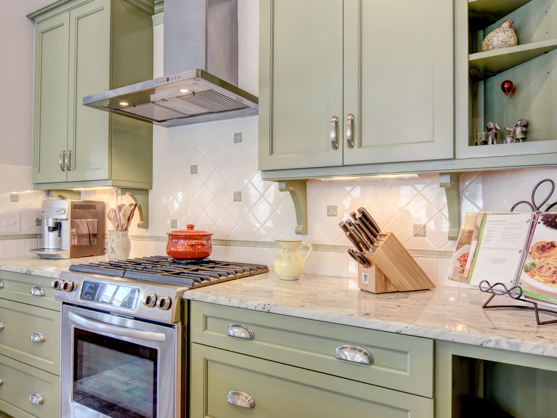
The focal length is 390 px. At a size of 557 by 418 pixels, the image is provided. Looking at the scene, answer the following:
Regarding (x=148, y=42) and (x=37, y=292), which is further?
(x=148, y=42)

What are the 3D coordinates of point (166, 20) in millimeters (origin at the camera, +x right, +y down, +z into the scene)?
(-630, -1062, 2196)

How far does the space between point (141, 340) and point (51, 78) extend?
2.01 meters

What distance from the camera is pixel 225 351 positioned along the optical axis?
1416 millimetres

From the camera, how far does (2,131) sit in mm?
2583

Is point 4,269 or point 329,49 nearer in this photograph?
point 329,49

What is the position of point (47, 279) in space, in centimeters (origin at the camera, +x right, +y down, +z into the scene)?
(-119, 37, 201)

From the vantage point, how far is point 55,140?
258cm

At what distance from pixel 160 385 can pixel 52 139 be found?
190 centimetres

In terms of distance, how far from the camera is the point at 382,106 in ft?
4.87

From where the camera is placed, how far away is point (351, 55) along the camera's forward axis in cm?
154

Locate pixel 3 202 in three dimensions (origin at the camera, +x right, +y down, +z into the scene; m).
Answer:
(-1.83, -0.04, 2.59)

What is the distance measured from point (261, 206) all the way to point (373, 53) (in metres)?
0.99

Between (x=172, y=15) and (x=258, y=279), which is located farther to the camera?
(x=172, y=15)

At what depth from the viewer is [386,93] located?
1.48m

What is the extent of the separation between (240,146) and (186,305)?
3.40 ft

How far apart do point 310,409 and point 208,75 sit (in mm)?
1374

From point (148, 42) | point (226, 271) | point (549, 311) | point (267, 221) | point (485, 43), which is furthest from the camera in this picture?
point (148, 42)

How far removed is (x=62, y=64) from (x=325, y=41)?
189 cm

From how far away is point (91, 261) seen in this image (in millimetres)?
2371

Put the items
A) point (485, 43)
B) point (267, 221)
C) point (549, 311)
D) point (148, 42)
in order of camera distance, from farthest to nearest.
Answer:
point (148, 42) → point (267, 221) → point (485, 43) → point (549, 311)

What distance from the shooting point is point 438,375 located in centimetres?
104

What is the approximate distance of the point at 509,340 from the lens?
3.11ft
